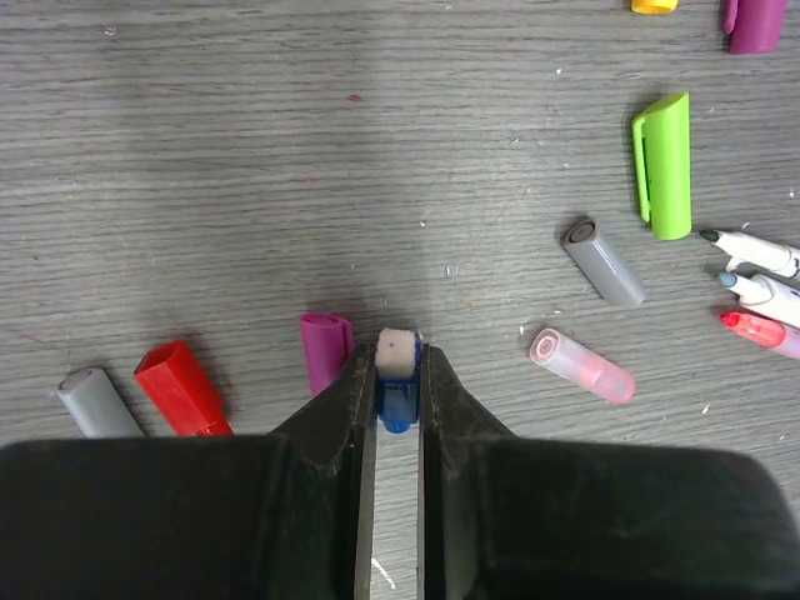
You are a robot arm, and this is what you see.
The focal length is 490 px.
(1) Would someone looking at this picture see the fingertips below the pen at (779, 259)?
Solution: Yes.
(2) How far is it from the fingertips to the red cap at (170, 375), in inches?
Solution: About 2.4 in.
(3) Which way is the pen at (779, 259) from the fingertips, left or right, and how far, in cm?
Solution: It comes to 13.1 cm right.
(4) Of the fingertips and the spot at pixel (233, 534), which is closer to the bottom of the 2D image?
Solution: The spot at pixel (233, 534) is nearer the bottom of the 2D image than the fingertips.
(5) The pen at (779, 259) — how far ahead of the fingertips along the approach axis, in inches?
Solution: Close to 1.4 in.
